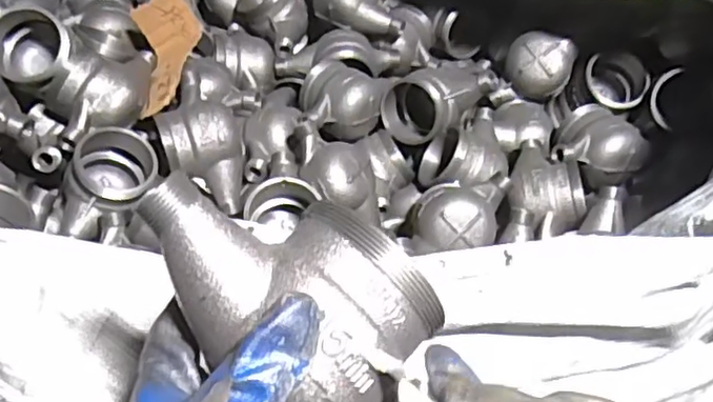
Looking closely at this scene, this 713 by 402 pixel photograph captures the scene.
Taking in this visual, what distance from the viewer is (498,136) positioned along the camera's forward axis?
32.47 inches

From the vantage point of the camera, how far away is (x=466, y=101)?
0.775 metres

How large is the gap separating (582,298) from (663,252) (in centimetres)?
5.7

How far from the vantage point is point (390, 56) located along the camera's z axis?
863mm

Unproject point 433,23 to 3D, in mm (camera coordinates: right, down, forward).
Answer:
(105, -240, 919)

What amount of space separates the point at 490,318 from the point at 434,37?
0.598m

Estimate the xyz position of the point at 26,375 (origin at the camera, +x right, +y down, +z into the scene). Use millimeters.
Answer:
(-191, 101, 392)

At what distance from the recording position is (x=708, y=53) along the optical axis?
73.8cm

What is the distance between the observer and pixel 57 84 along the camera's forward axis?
0.670 metres

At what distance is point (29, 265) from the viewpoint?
0.435 metres

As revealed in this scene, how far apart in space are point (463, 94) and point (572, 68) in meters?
0.169

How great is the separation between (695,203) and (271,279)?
345 mm

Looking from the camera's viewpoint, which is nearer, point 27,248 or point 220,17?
point 27,248

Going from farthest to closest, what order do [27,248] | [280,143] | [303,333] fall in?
[280,143] > [27,248] > [303,333]

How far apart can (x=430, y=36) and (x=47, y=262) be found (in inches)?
24.66

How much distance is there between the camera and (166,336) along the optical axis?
278 millimetres

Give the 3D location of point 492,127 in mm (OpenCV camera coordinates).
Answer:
(162, -87, 805)

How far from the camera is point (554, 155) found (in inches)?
30.48

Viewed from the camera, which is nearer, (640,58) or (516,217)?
(516,217)

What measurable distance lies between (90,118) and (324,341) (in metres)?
0.513

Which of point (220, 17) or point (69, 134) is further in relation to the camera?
point (220, 17)

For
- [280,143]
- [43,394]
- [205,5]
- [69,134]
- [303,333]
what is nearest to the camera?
[303,333]

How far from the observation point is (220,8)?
3.057ft
